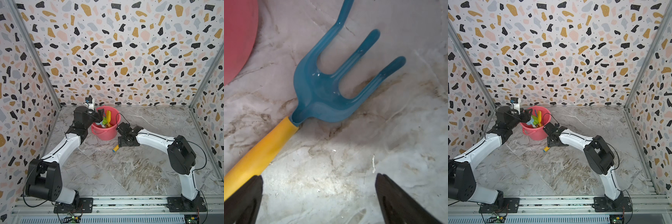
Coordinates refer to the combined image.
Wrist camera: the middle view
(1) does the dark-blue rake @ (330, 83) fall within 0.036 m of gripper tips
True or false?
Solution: False.
